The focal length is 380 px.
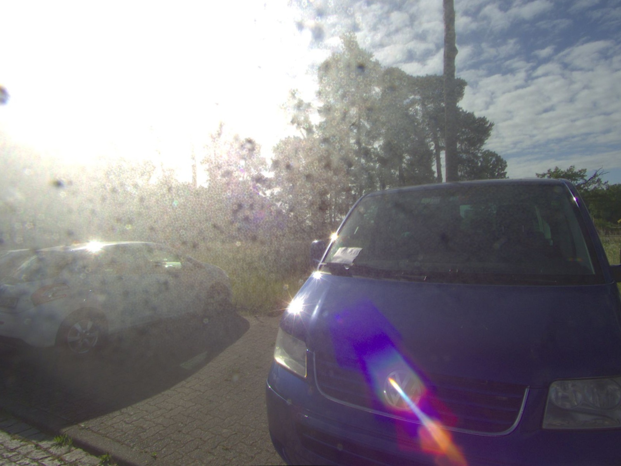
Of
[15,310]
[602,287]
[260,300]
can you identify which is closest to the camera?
[602,287]

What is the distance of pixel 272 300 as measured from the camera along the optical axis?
303 inches

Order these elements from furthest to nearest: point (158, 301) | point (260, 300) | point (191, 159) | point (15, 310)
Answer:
point (191, 159) > point (260, 300) > point (158, 301) > point (15, 310)

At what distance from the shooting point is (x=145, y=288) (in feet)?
18.6

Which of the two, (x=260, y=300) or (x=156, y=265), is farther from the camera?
(x=260, y=300)

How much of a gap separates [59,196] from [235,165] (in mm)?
41935

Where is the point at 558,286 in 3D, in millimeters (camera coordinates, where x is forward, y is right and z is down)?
(1949, 1224, 255)

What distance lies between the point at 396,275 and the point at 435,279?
0.23 meters

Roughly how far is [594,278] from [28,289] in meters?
5.64

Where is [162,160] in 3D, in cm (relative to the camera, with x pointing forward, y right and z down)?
(4923, -1944, -915)

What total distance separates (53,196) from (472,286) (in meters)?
25.8

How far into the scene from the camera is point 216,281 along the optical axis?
277 inches

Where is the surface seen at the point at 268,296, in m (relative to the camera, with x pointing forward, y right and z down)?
(7.98, -0.90, 1.29)

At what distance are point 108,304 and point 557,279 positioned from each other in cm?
518

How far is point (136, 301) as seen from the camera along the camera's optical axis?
5545 millimetres

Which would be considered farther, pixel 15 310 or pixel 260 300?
pixel 260 300

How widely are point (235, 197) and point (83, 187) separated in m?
32.6

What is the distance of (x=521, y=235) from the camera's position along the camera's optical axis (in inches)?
130

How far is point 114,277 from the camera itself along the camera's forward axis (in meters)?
5.28

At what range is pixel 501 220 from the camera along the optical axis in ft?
10.9

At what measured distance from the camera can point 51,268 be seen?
479 cm

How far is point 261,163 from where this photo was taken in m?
58.8

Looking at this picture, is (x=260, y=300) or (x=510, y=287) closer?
(x=510, y=287)
